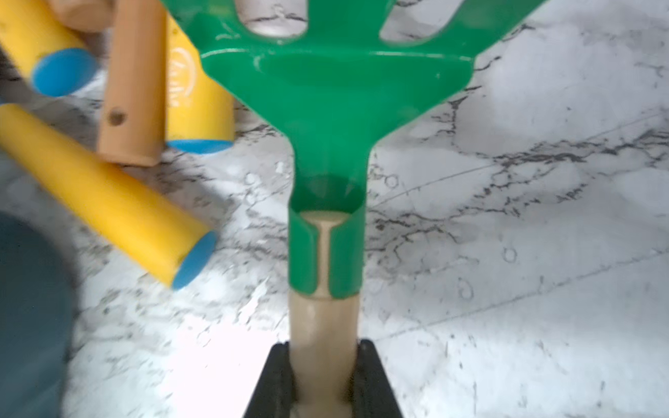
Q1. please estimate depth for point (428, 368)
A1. 150 mm

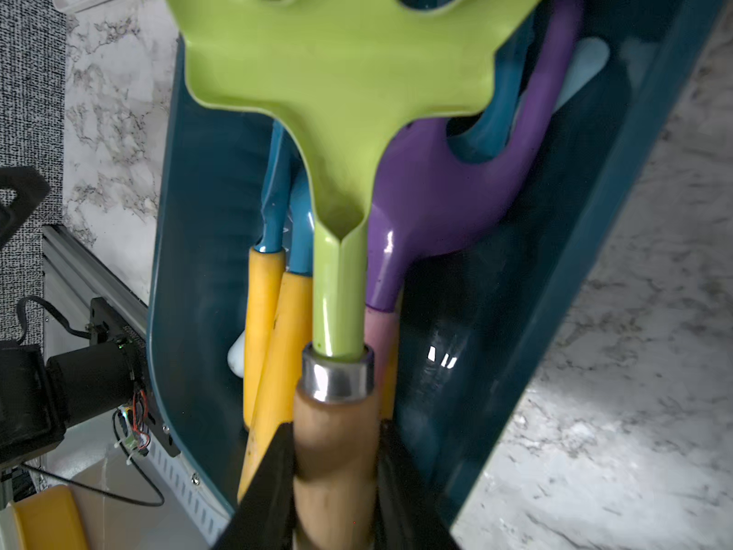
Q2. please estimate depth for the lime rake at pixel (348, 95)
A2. 67 mm

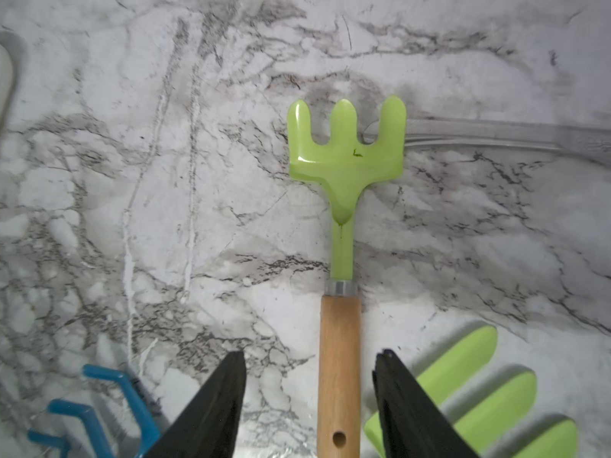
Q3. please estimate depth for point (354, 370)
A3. 137 mm

